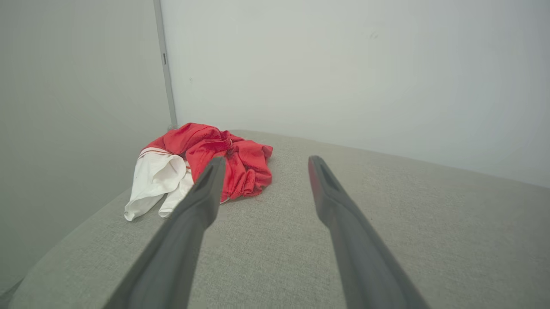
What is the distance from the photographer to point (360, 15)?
558mm

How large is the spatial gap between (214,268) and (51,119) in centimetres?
55.0

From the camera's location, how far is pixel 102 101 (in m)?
0.58

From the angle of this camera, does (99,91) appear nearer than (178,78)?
Yes

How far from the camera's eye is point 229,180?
31.2 centimetres

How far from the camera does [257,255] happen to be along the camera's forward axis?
0.780 ft

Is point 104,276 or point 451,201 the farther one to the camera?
point 451,201

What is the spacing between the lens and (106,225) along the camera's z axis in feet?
0.93

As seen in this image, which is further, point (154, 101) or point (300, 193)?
point (154, 101)

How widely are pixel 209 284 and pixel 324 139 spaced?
0.59 metres

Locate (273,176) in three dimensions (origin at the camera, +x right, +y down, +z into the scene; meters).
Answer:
(0.003, 0.050, 0.371)

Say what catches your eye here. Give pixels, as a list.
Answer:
- garment (203, 162)

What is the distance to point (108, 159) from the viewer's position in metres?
0.63

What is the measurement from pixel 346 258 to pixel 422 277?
0.764ft

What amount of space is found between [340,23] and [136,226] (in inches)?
26.03

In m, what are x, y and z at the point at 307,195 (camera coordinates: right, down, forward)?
(0.054, 0.074, 0.326)

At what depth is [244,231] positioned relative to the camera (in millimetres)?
265

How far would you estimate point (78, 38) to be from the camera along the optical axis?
0.50 meters
